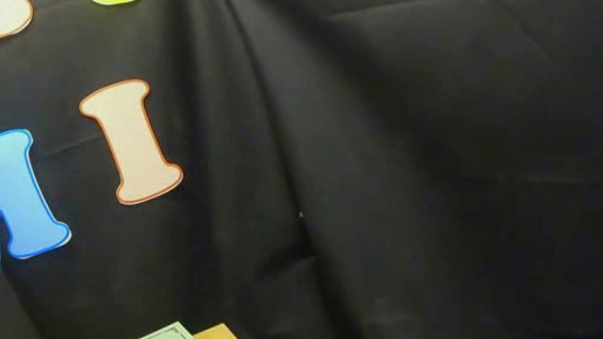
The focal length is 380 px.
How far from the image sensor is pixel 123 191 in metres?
0.77

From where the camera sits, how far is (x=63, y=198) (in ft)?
2.24

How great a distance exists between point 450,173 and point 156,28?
0.75m

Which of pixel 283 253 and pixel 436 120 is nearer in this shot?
pixel 436 120

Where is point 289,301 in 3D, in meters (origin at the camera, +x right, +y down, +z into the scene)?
(-0.016, 0.390, 0.942)

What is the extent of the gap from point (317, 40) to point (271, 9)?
14.6cm

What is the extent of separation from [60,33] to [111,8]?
15.0 cm

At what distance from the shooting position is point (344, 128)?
0.78 m

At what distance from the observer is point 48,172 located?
2.178 feet

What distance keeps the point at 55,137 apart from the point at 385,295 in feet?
2.79

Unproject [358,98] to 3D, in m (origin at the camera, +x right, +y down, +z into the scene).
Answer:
(0.122, -0.161, 0.749)

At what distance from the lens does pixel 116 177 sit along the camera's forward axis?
29.87 inches

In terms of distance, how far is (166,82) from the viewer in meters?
0.83

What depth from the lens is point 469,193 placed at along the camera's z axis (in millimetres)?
671

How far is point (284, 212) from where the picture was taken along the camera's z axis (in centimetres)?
90.2

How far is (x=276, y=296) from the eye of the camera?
0.94m

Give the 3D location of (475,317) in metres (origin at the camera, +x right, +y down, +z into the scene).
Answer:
(0.409, 0.326, 0.694)

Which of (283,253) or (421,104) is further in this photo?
(283,253)

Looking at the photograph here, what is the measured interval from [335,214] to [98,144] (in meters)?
0.56

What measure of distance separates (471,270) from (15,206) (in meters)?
0.96
